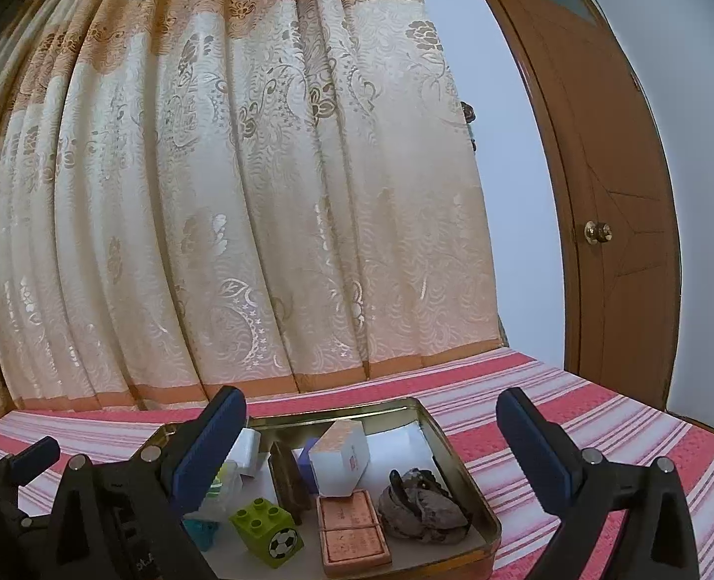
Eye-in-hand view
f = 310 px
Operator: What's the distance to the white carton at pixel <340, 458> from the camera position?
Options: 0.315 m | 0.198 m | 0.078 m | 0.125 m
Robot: 0.198 m
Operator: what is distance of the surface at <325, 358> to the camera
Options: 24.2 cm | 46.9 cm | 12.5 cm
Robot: 46.9 cm
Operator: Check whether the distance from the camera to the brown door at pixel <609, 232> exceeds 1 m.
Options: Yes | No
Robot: No
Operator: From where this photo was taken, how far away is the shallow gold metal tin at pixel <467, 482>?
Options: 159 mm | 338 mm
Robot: 159 mm
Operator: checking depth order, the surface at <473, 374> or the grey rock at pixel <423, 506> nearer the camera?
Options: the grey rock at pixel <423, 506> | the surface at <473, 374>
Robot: the grey rock at pixel <423, 506>
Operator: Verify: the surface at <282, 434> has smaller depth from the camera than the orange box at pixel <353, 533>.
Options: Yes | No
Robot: No
